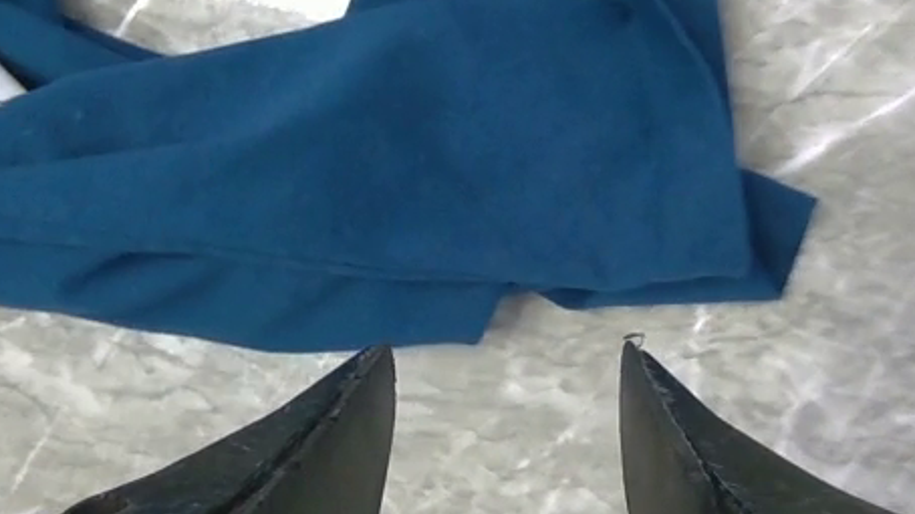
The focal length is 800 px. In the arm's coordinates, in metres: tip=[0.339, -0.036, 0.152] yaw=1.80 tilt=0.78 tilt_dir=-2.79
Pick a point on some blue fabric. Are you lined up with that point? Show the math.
Blue fabric: pixel (508, 121)
Where the gripper would land if lowered vertically: (562, 289)
Offset right in the image ≈ -0.017 m
Offset up in the image ≈ 0.053 m
Image right, in the arm's axes = (cos(yaw), sin(yaw)) = (cos(1.80), sin(1.80)) = (-0.227, 0.974)
Image up, in the arm's axes = (-sin(yaw), cos(yaw)) = (-0.974, -0.227)
Move = offset right × image right + offset up × image up = -0.017 × (-0.227, 0.974) + 0.053 × (-0.974, -0.227) = (-0.048, -0.029) m
New position = tip + move = (0.339, -0.036) + (-0.048, -0.029) = (0.291, -0.065) m
Distance to move = √((-0.048)² + (-0.029)²) = 0.056 m
Lined up (within 0.02 m)? 0.056 ≥ 0.02, so no
